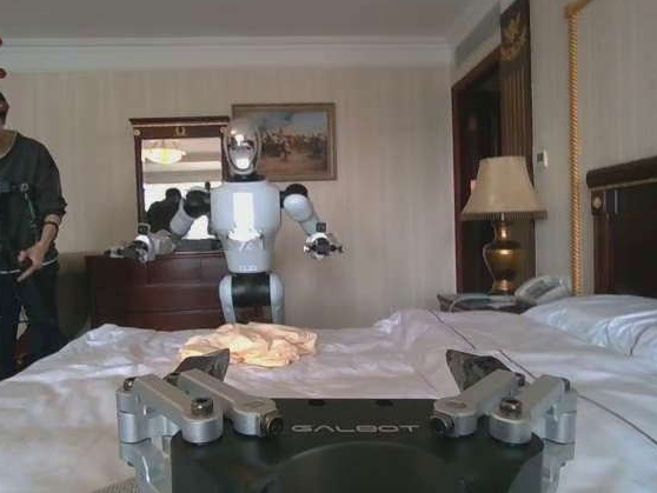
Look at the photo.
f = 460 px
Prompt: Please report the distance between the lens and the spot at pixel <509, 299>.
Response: 89.7 inches

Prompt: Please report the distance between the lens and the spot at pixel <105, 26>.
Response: 127.9 inches

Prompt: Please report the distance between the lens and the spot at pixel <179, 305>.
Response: 123.1 inches

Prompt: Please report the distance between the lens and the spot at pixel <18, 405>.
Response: 36.9 inches

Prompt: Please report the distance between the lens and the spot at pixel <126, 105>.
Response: 139.2 inches

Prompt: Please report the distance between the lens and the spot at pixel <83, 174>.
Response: 138.2 inches

